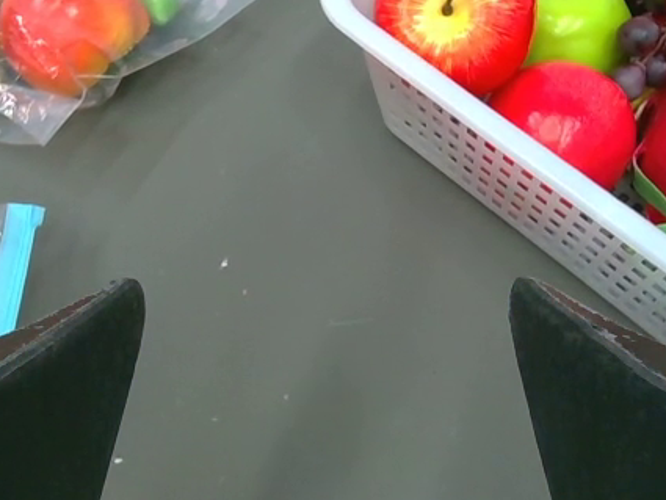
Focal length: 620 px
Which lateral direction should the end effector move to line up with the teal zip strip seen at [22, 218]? Left.
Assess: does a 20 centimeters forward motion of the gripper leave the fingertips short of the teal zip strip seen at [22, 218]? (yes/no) No.
